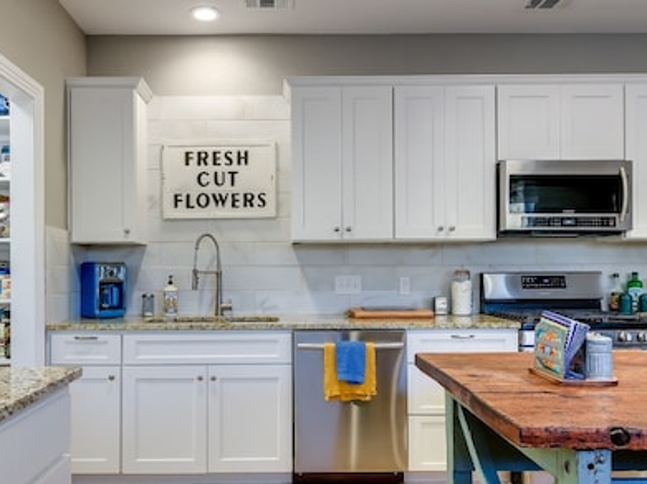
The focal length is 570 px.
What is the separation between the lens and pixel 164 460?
2.98 m

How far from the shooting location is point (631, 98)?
357 centimetres

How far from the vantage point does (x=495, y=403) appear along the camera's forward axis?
1.21 meters

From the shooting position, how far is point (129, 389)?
9.80ft

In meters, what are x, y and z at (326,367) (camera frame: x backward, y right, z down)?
(-3.02, 0.01, 0.67)

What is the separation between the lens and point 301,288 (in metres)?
3.69

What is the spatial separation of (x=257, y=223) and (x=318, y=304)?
0.65 meters

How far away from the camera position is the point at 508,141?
351cm

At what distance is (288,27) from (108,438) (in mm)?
2645

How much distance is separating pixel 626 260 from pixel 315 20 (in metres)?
2.48

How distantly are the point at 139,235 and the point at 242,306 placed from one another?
2.55ft

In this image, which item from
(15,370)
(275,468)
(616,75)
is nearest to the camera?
(15,370)

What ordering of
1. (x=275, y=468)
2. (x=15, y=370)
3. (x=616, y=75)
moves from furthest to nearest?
1. (x=616, y=75)
2. (x=275, y=468)
3. (x=15, y=370)

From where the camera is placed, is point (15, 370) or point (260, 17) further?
point (260, 17)

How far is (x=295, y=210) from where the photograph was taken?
134 inches

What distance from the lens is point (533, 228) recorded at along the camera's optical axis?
134 inches

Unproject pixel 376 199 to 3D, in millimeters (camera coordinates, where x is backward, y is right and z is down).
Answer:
(-3437, 305, -250)

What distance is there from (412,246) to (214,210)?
129cm

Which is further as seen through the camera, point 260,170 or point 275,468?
point 260,170

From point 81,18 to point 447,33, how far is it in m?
2.26

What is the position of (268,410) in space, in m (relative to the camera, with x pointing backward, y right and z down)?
(-3.04, -0.30, 0.91)

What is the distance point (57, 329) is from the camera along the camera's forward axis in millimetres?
2939

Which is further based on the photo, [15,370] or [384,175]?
[384,175]
